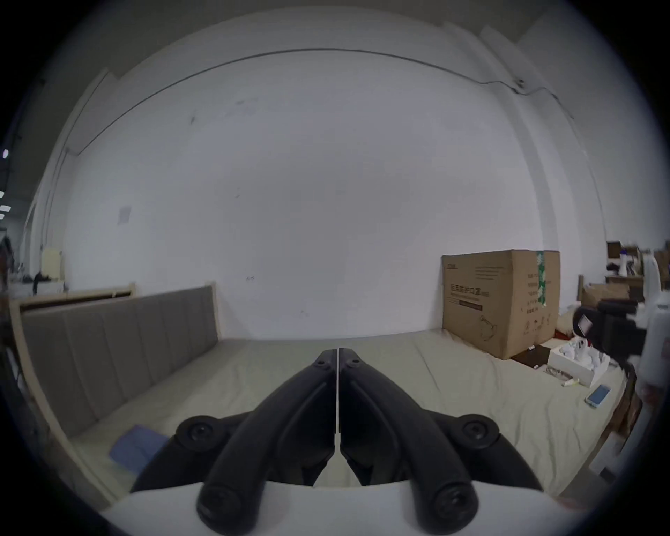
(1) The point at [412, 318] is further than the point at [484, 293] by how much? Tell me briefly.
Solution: 39.5 cm, approximately.
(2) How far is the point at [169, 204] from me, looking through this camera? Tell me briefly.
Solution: Maybe 112.8 cm.
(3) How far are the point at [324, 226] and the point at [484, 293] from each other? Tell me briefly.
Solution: Just about 97.0 cm.
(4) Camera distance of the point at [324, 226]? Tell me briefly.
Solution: About 117.9 cm.
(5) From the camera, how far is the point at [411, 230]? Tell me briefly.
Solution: Around 120.3 cm.
